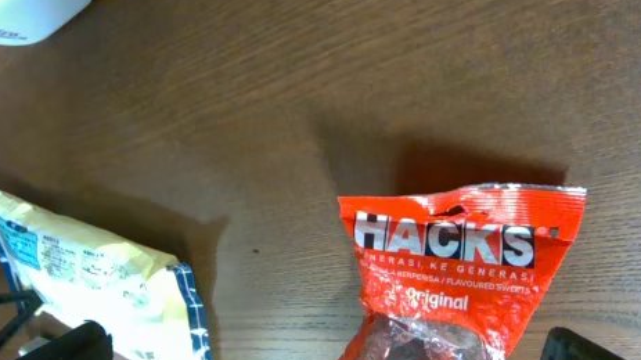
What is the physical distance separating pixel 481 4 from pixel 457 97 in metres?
0.044

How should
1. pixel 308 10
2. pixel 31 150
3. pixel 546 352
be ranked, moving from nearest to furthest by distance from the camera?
pixel 546 352
pixel 308 10
pixel 31 150

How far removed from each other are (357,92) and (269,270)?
143 mm

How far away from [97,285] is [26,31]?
192 mm

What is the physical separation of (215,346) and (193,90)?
0.687 ft

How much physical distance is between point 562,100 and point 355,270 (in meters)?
0.151

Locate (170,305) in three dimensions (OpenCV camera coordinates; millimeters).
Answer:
(-113, 95, 339)

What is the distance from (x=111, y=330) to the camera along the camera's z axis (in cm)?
37.6

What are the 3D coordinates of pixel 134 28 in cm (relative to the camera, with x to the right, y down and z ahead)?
(-12.1, -9.9, 29.5)

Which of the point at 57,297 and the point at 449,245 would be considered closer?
the point at 449,245

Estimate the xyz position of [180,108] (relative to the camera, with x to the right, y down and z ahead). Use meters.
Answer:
(-0.093, -0.047, 0.301)

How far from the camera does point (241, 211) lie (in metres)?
0.307

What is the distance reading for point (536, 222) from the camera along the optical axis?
19.1 centimetres

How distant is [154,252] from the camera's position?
0.342 m

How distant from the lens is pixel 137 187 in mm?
344

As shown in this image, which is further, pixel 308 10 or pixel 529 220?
pixel 308 10

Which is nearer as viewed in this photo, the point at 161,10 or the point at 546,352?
the point at 546,352

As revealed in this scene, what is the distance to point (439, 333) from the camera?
229 millimetres

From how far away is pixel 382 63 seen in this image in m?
0.234

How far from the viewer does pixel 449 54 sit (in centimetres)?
21.9

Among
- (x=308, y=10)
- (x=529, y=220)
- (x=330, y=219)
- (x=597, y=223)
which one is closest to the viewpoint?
(x=529, y=220)

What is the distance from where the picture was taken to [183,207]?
1.082ft

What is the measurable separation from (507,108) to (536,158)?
1.12 inches
